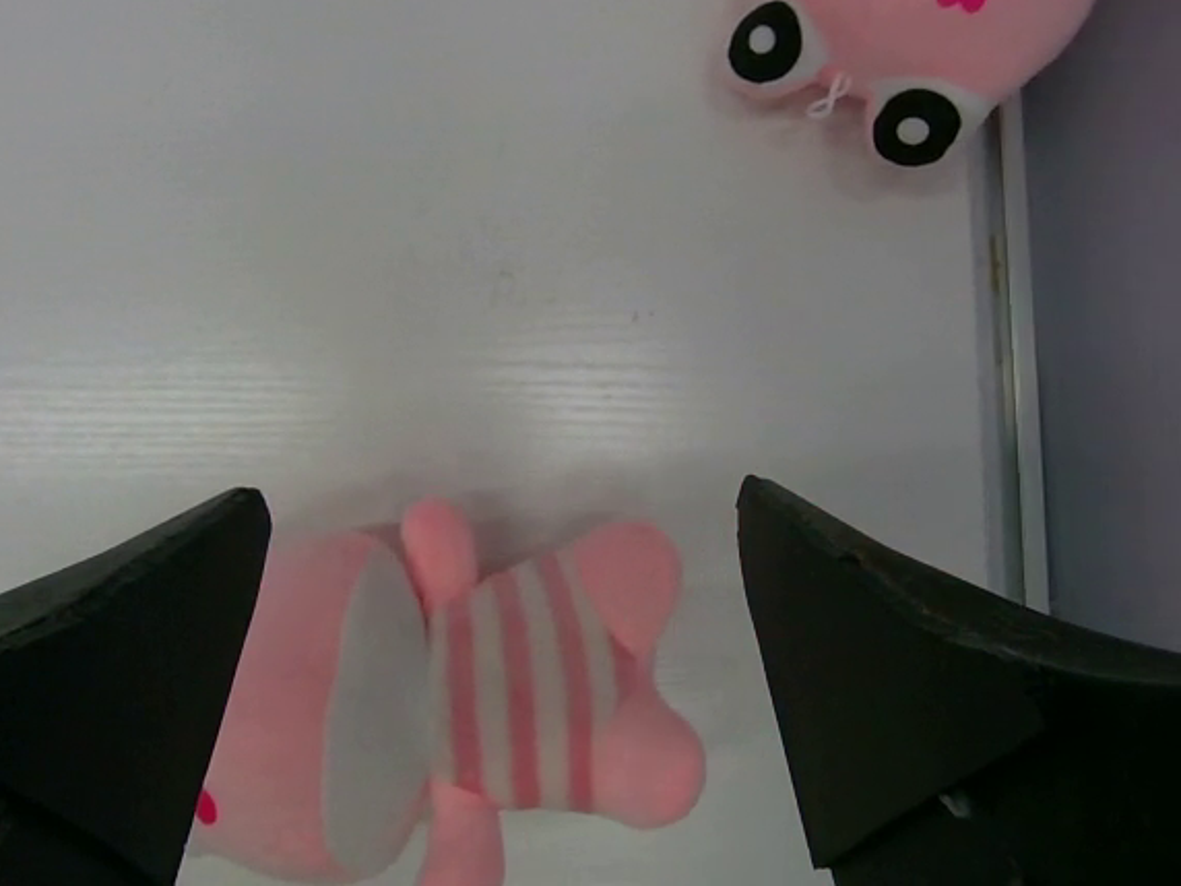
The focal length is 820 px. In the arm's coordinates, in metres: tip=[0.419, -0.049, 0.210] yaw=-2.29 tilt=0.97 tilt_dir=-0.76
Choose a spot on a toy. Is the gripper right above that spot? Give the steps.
Toy: at (921, 7)
Going straight down, the gripper lands at: (497, 488)
Offset right in the image ≈ 0.143 m
Offset up in the image ≈ 0.158 m
Image right, in the arm's axes = (cos(yaw), sin(yaw)) = (cos(-2.29), sin(-2.29)) = (-0.659, -0.752)
Image up, in the arm's axes = (-sin(yaw), cos(yaw)) = (0.752, -0.659)
Move = offset right · image right + offset up · image up = 0.143 · (-0.659, -0.752) + 0.158 · (0.752, -0.659) = (0.025, -0.212) m
New position = tip + move = (0.419, -0.049) + (0.025, -0.212) = (0.444, -0.261) m
Length of the move = √(0.025² + (-0.212)²) = 0.213 m
Lined up (within 0.02 m)? 0.213 ≥ 0.02, so no
